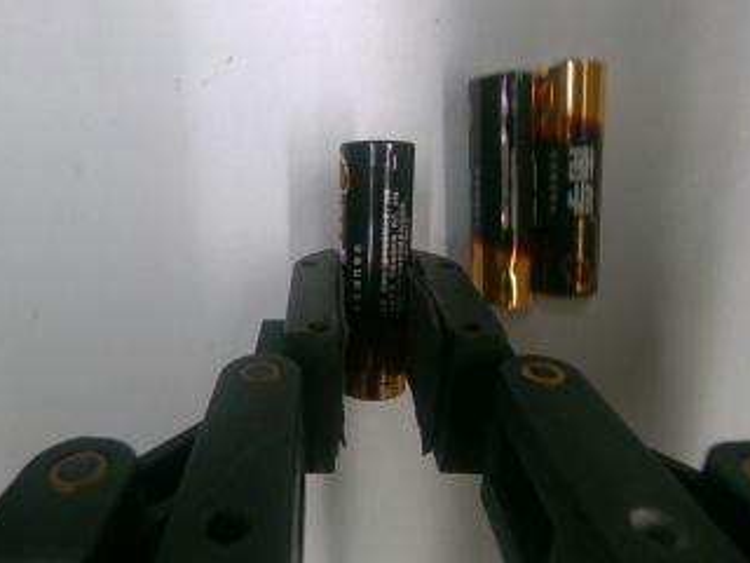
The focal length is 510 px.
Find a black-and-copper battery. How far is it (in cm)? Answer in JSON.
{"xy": [376, 160], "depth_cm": 8.8}
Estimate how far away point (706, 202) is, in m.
0.121
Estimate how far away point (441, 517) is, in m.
0.136
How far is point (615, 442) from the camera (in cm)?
6.1
